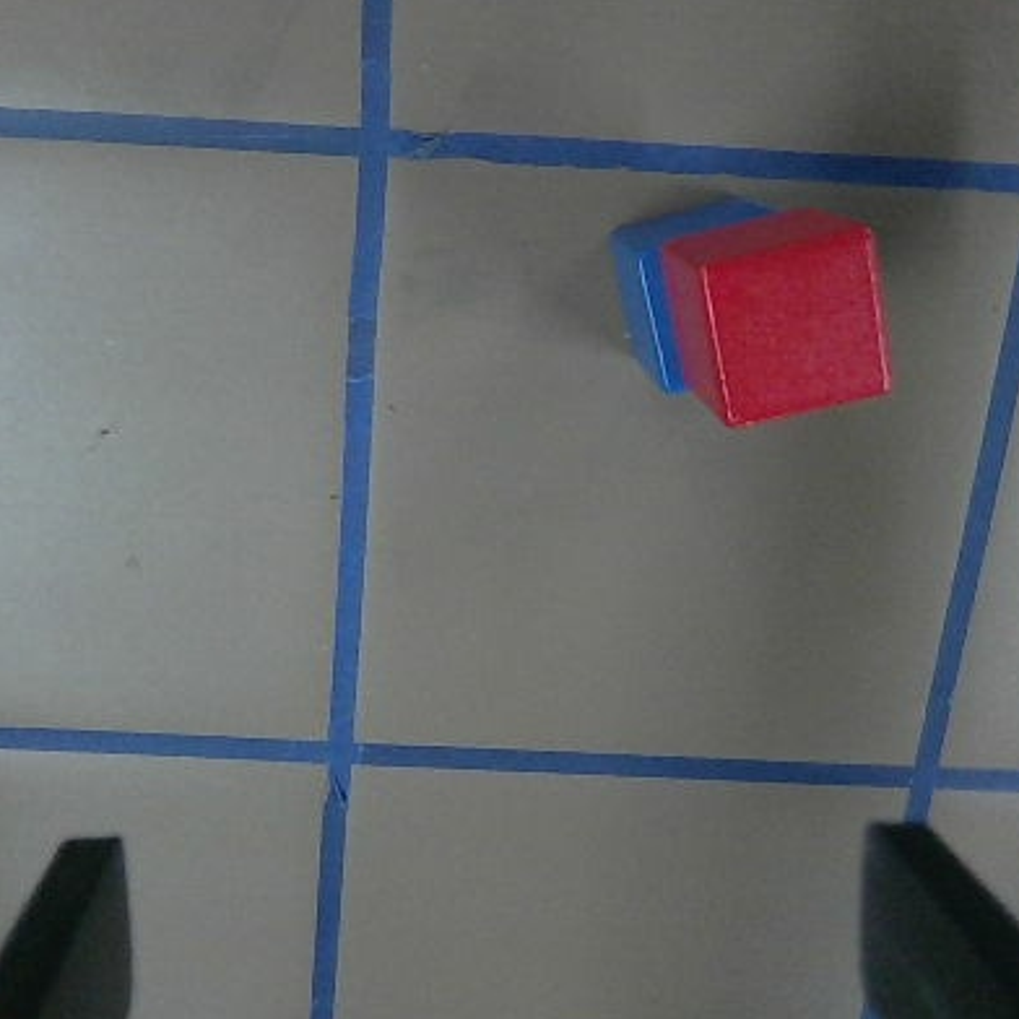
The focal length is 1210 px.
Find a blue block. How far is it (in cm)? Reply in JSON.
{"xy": [638, 245], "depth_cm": 39.3}
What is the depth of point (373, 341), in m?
0.437
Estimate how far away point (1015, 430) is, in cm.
45.1
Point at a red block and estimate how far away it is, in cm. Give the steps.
Pixel: (775, 297)
Edges: (760, 219), (802, 412)
Size in pixels = √((802 - 760)² + (412 - 219)²) = 198 px
Physical size ≈ 5.9 cm
Depth = focal length × physical size / size in pixels = 1210 × 5.9 / 198 = 36.1 cm
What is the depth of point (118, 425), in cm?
44.5
